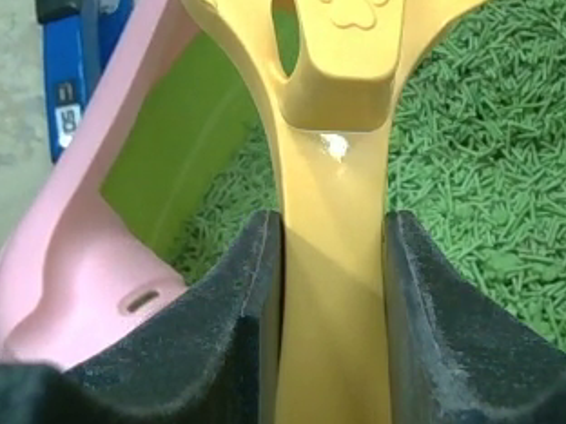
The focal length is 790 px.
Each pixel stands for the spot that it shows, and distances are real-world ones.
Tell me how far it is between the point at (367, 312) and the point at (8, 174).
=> Roughly 356mm.
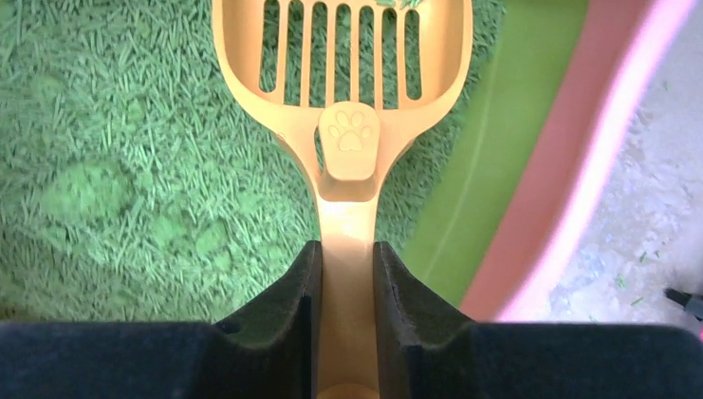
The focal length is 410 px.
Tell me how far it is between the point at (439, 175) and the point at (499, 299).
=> Roughly 115mm.
